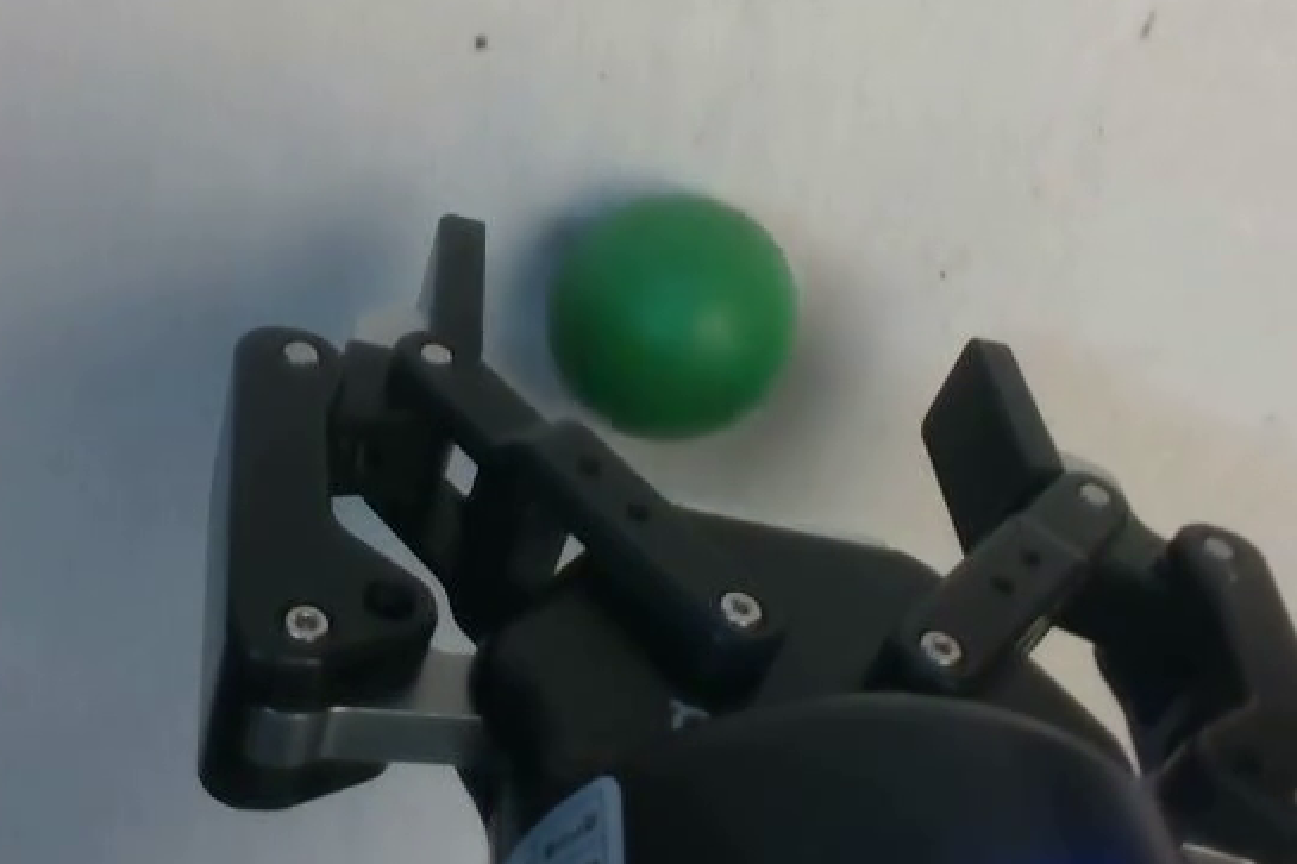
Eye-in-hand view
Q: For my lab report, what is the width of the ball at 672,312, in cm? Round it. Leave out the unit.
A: 4
